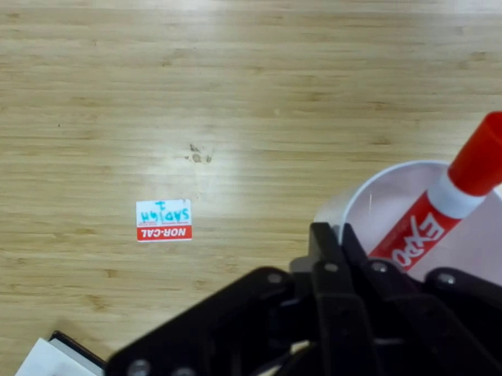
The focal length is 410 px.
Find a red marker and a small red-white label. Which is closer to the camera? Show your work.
Red marker: pixel (426, 221), depth ≈ 15.4 cm
Small red-white label: pixel (164, 220), depth ≈ 37.7 cm
Compare the depths: 15.4 < 37.7
Closer to the camera: red marker
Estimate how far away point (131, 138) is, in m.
0.38
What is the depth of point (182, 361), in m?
0.09
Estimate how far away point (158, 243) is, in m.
0.38
